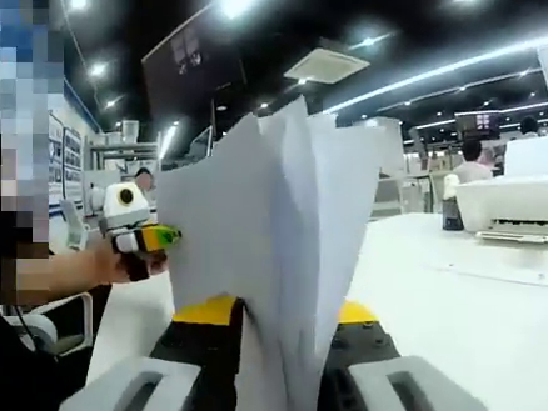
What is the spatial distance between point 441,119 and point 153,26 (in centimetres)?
559.6

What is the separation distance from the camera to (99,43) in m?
2.21

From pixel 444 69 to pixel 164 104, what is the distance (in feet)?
13.39

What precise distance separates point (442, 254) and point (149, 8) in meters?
2.98

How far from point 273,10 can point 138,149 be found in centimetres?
340.1

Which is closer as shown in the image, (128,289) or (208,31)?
(128,289)

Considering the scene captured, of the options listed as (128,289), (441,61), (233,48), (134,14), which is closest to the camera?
(128,289)

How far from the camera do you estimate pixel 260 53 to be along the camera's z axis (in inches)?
119.13

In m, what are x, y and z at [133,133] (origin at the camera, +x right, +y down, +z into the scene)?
(-2.621, -1.293, 4.257)

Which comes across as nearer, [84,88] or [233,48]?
[233,48]

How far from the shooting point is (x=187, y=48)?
2.715ft

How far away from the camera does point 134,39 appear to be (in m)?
2.34

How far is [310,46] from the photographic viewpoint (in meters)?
2.73

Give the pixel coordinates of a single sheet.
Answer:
(498, 275)

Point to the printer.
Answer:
(521,207)

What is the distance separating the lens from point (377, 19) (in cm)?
225.8

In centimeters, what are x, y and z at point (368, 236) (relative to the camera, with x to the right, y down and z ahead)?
(29.0, 10.1, 77.5)

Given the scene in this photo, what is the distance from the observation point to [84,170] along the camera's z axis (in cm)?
352.3

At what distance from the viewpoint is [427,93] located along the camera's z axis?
13.840 ft
